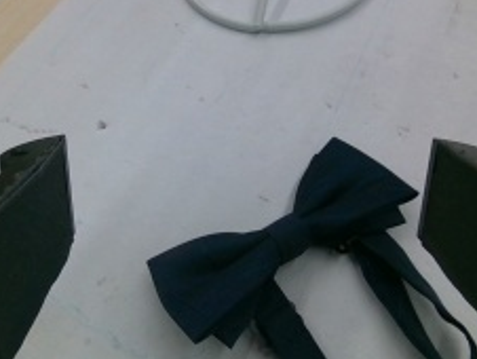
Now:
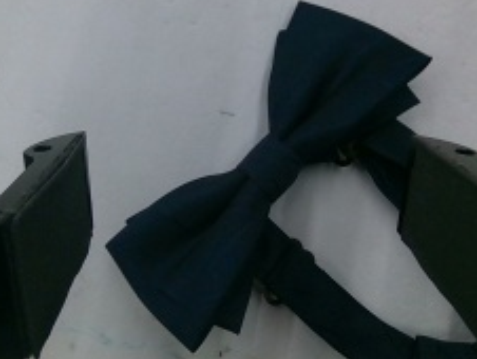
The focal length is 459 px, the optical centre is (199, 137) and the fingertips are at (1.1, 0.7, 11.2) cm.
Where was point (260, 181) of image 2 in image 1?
[278, 240]
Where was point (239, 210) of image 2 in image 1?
[256, 255]
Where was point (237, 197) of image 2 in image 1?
[257, 247]
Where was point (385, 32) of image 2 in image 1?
[389, 171]
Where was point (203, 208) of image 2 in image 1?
[229, 250]
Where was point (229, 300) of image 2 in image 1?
[232, 314]
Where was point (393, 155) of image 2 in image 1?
[380, 250]
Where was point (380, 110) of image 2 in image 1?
[375, 219]
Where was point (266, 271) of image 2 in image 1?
[263, 316]
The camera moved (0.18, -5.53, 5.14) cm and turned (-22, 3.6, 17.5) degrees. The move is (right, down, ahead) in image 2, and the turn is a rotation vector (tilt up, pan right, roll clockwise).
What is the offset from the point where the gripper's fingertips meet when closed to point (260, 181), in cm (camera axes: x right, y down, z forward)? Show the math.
Match in image 1: (278, 240)
Lens distortion: small
Corrected for the turn = (278, 240) rotated by (22, -3.6, -17.5) degrees = (249, 40)
Disparity in y = 40 - 181 = -141 px
Pixels from centre = 40 - 137 = -97 px
Depth = (focal length * move down - pixels from centre * move ahead) / disparity = (459 * (-5.53) - (-97) * 5.14) / (-141) = (-2538.27 - (-498.58)) / (-141) = -2039.69 / (-141) = 14.5 cm
Right of the camera = (x - centre x) * depth / focal length = (260 - 199) * 14.5 / 459 = 1.9 cm
Down from the camera = (y - centre y) * depth / focal length = (181 - 137) * 14.5 / 459 = 1.4 cm
From the fingertips = (right, down, depth) - fingertips = (1.9, 1.4, 14.5) - (1.1, 0.7, 11.2) = (0.8, 0.7, 3.3) cm
Would the fingertips close on that exact spot? no
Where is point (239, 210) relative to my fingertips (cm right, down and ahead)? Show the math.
Match in image 1: (256, 255)
Lens distortion: small
Corrected for the turn = (256, 255) rotated by (22, -3.6, -17.5) degrees = (232, 61)
Disparity in y = 61 - 210 = -149 px
Pixels from centre = 61 - 137 = -76 px
Depth = (focal length * move down - pixels from centre * move ahead) / disparity = (459 * (-5.53) - (-76) * 5.14) / (-149) = (-2538.27 - (-390.64)) / (-149) = -2147.63 / (-149) = 14.4 cm
Right of the camera = (x - centre x) * depth / focal length = (239 - 199) * 14.4 / 459 = 1.3 cm
Down from the camera = (y - centre y) * depth / focal length = (210 - 137) * 14.4 / 459 = 2.3 cm
From the fingertips = (right, down, depth) - fingertips = (1.3, 2.3, 14.4) - (1.1, 0.7, 11.2) = (0.2, 1.6, 3.2) cm
Would the fingertips close on that exact spot? no
